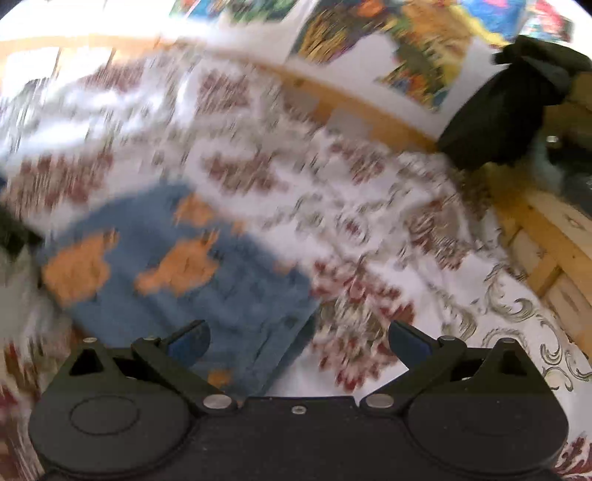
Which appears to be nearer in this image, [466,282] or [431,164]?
[466,282]

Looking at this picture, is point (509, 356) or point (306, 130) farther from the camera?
point (306, 130)

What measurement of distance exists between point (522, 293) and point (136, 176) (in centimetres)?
57.5

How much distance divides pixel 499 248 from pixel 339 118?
2.017 ft

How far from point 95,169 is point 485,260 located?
61.0 centimetres

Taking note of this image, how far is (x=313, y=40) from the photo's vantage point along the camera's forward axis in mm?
727

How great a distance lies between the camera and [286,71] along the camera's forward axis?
75.9 centimetres

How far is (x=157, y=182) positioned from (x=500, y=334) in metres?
0.49

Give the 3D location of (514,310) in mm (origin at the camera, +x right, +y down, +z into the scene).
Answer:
(288, 75, 282)

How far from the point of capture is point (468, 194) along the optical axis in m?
0.63

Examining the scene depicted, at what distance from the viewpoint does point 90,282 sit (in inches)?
6.22

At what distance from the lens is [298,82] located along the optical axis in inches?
30.13

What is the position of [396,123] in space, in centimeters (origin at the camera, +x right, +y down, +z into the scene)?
(31.3, -42.2, 78.2)

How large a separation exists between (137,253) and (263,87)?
659 mm

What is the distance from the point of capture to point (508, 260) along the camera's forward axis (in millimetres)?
489

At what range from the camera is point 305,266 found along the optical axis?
0.30 m

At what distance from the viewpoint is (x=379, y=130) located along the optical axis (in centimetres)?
80.5

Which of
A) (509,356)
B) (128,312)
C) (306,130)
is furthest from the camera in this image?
(306,130)

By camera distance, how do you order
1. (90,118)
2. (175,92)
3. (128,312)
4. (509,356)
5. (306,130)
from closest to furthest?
(509,356) < (128,312) < (90,118) < (175,92) < (306,130)

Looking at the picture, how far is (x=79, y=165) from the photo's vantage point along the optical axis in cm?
28.5

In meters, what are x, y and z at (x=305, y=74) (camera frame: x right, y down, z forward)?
(0.020, -0.611, 0.796)

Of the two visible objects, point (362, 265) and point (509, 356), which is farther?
point (362, 265)

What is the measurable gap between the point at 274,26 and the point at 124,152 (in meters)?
0.75
